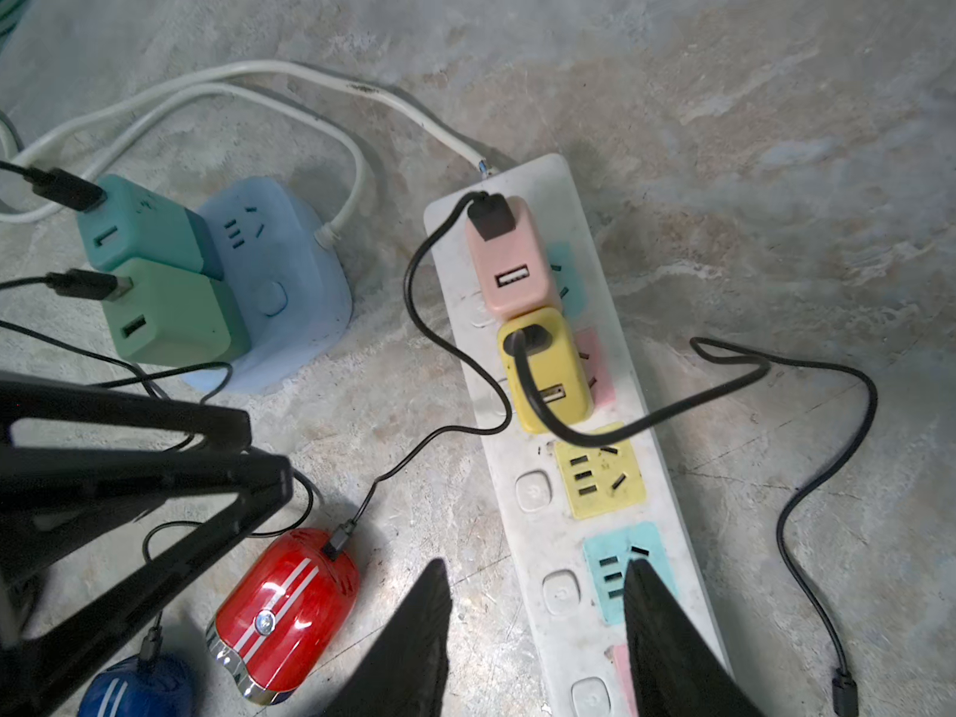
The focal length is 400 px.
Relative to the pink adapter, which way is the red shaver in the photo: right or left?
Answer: left
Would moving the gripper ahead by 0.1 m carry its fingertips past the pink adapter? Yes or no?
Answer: Yes
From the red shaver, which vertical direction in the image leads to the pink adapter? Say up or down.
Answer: up
